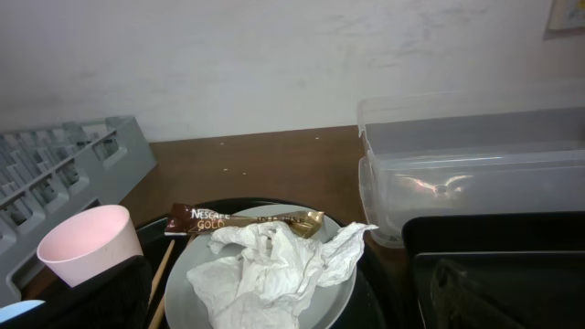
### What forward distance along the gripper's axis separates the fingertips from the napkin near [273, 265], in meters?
Something like 0.17 meters.

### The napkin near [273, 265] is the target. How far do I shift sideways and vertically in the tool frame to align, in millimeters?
Shift 18 millimeters to the left and 156 millimeters down.

